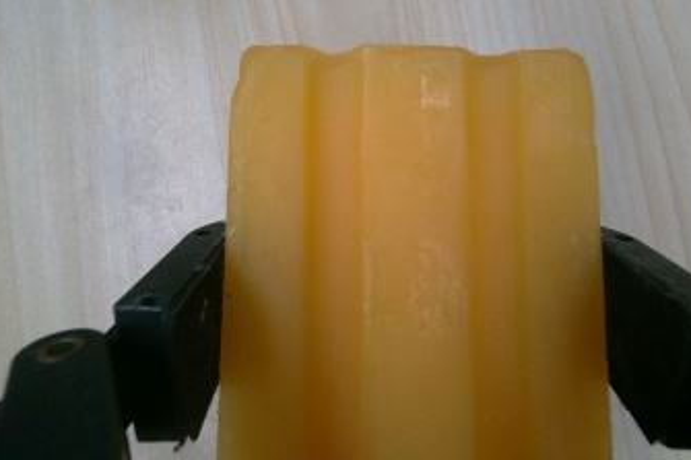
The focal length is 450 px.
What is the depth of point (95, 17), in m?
0.178
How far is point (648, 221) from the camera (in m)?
0.170
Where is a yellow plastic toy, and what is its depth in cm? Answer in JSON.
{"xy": [415, 265], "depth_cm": 7.4}
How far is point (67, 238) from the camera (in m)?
0.169
